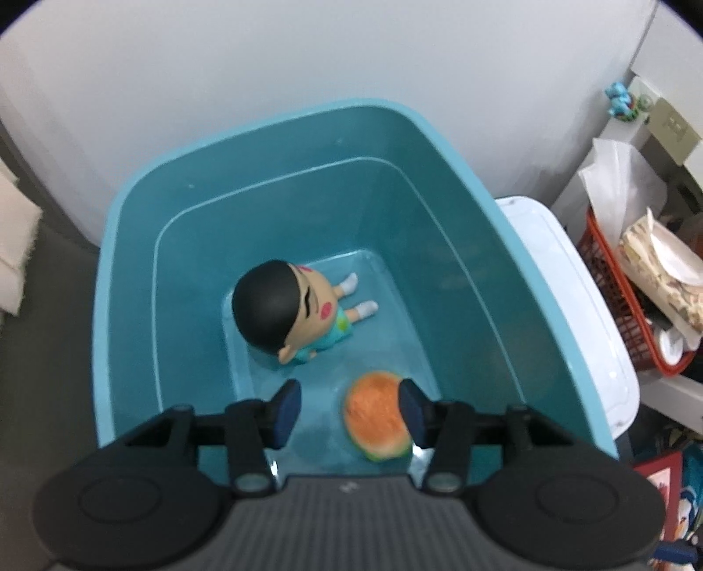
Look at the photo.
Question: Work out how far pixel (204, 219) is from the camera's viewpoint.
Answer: About 21.9 centimetres from the camera.

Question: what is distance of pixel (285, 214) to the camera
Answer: Pixel (285, 214) sits about 24.1 centimetres away.

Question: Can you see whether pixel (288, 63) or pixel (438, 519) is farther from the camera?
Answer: Pixel (288, 63) is the more distant one.

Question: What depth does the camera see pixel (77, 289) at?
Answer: Depth: 18.1 centimetres.

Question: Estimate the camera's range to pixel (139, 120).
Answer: 19.8 centimetres.

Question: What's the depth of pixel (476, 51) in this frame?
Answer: Estimated at 21.4 centimetres.

